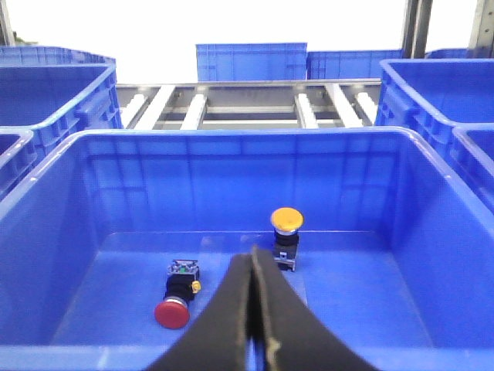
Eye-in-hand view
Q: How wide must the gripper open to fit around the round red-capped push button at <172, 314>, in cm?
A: About 3.8 cm, judging by the image.
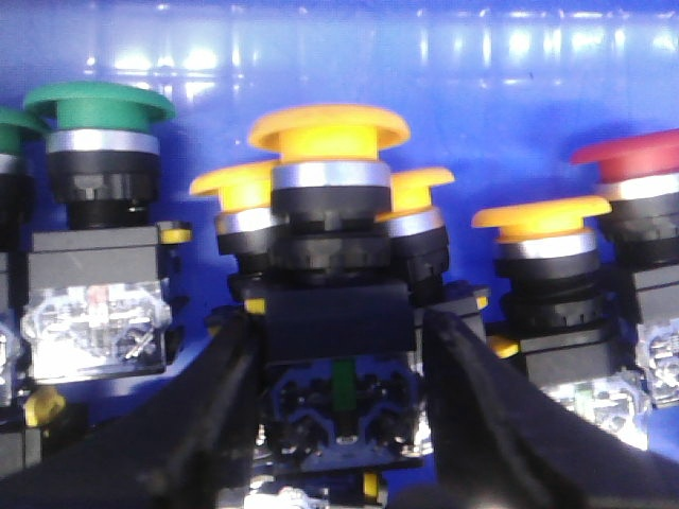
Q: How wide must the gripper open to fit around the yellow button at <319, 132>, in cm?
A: About 1.2 cm, judging by the image.
